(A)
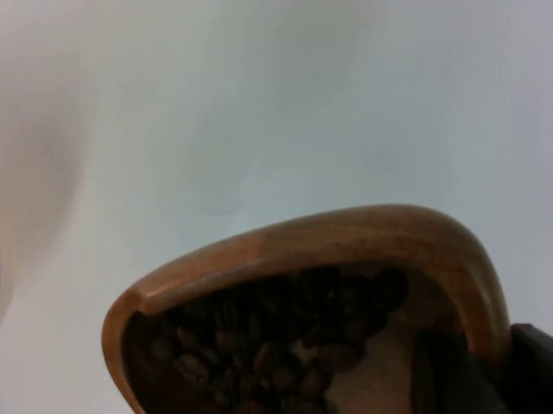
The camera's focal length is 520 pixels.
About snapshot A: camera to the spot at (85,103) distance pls 14.7 inches
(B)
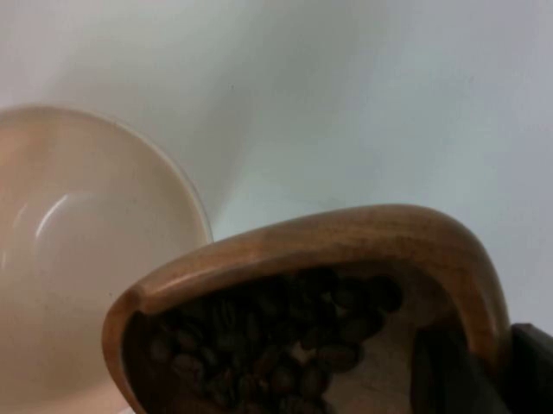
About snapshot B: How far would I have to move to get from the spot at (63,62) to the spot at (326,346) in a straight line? 13.4 inches
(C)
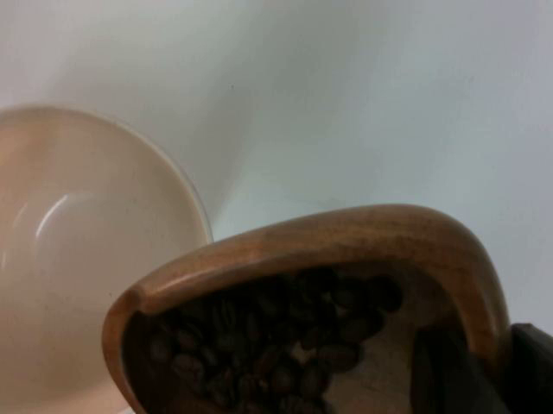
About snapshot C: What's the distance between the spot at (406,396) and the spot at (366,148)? 6.7 inches
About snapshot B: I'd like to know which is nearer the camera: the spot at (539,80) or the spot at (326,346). the spot at (326,346)
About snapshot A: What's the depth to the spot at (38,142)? 14.7 inches
